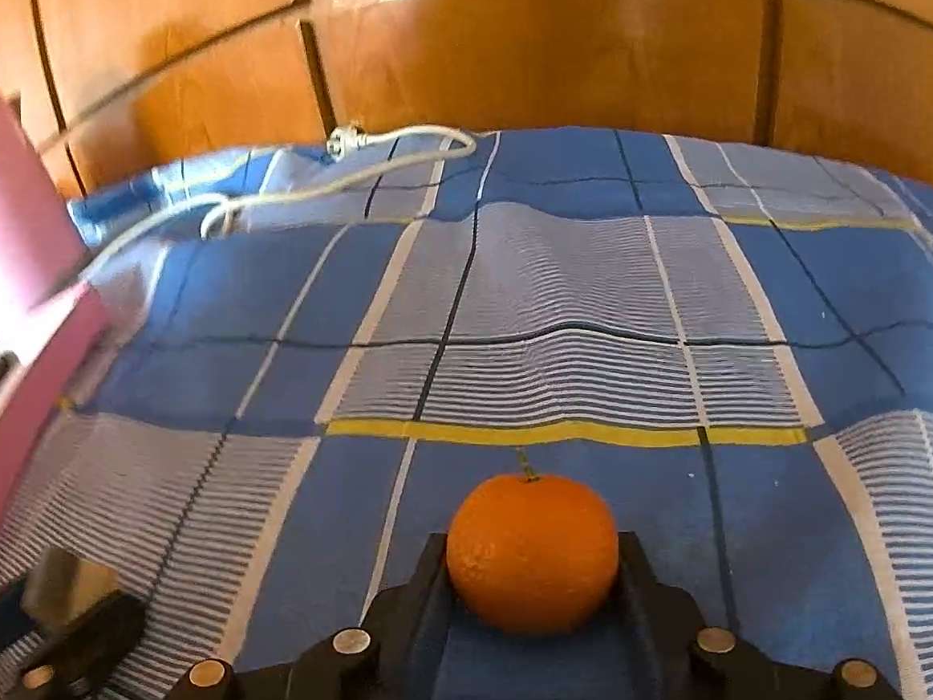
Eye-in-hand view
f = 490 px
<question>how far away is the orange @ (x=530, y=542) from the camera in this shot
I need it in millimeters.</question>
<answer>97</answer>
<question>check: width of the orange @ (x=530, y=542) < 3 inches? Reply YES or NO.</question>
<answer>YES</answer>
